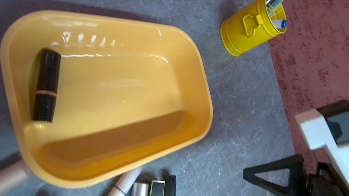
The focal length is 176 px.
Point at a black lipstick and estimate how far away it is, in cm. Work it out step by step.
Location: (46, 86)
Edge pixels: (43, 121), (50, 49)
Apparent size = √((50 − 43)² + (121 − 49)²) = 72 px
Actual size ≈ 7.9 cm
Depth = focal length × actual size / apparent size = 176 × 7.9 / 72 = 19.3 cm
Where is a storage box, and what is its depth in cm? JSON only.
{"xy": [205, 110], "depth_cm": 29.0}
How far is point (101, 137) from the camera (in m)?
0.239
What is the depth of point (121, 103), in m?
0.264
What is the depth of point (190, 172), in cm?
32.7
